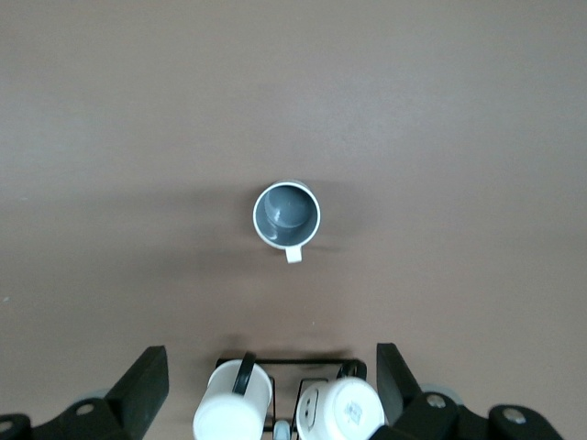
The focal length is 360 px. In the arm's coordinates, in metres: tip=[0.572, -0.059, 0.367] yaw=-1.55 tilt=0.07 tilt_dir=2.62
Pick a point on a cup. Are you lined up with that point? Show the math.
Cup: at (286, 211)
Going straight down, the gripper lands at: (295, 217)
Gap right in the picture ≈ -0.013 m
Gap up in the picture ≈ 0.008 m
Picture right, in the arm's axes = (cos(yaw), sin(yaw)) = (cos(-1.55), sin(-1.55)) = (0.021, -1.000)
Picture up, in the arm's axes = (-sin(yaw), cos(yaw)) = (1.000, 0.021)
Move = gap right × picture right + gap up × picture up = -0.013 × (0.021, -1.000) + 0.008 × (1.000, 0.021) = (0.008, 0.013) m
Target = tip + move = (0.572, -0.059) + (0.008, 0.013) = (0.580, -0.046) m
Length of the move = √(0.008² + 0.013²) = 0.015 m
Lined up (within 0.02 m)? 0.015 < 0.02, so yes
